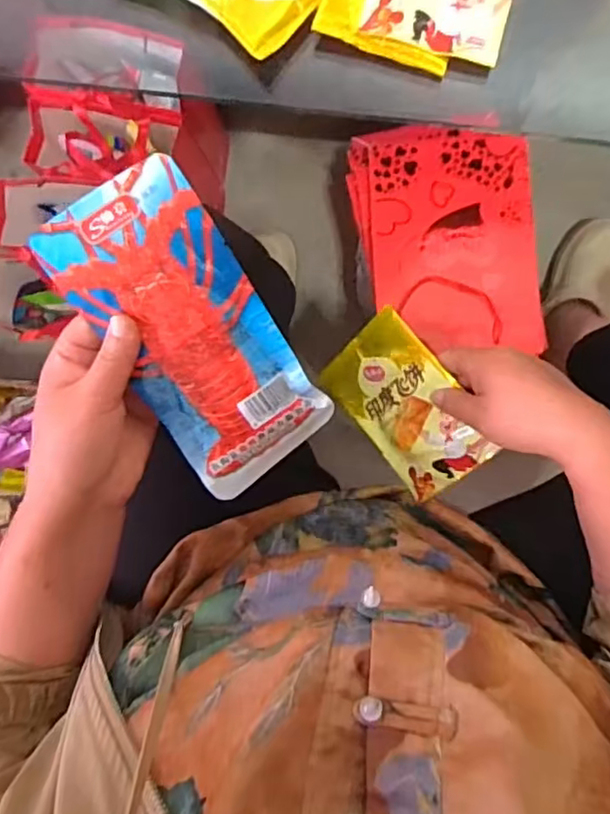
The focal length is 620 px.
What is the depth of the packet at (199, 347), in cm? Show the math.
Endpoints: (90, 190), (279, 460)
True size ≈ 20.3 cm
Size in the image = √((279 − 90)² + (460 − 190)²) = 330 px
Distance from the camera = focal length × true size ÷ size in the image = 620 × 20.3 ÷ 330 = 38.1 cm
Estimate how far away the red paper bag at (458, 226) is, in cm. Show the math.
Endpoints: (436, 126), (436, 353)
True size ≈ 27.3 cm
Size in the image = 353 − 126 = 227 px
Distance from the camera = focal length × true size ÷ size in the image = 620 × 27.3 ÷ 227 = 74.6 cm
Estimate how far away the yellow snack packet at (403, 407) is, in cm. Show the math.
Endpoints: (352, 339), (467, 474)
True size ≈ 15.6 cm
Size in the image = √((467 − 352)² + (474 − 339)²) = 177 px
Distance from the camera = focal length × true size ÷ size in the image = 620 × 15.6 ÷ 177 = 54.6 cm
